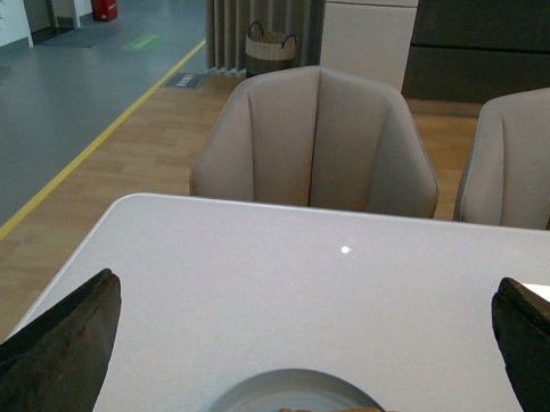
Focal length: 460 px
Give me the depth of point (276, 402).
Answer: 46.7 centimeters
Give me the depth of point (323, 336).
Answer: 55.9 centimeters
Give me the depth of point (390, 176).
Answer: 90.0 centimeters
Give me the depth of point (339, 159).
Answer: 94.9 centimeters
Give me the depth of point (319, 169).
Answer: 97.4 centimeters
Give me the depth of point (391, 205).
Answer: 90.6 centimeters
